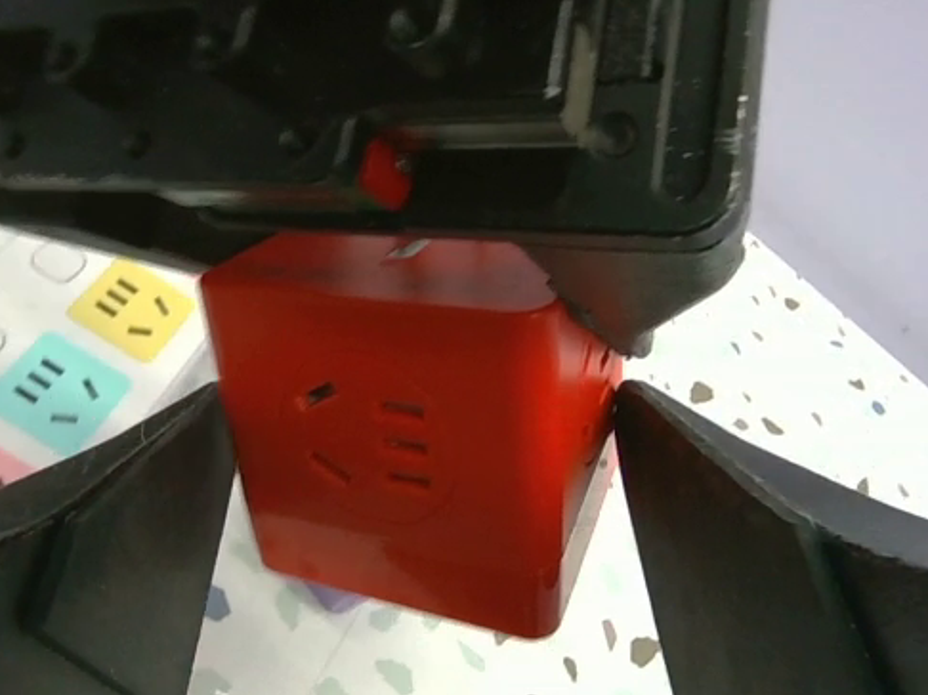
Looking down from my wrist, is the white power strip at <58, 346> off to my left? yes
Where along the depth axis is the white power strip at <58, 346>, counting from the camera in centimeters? 25.2
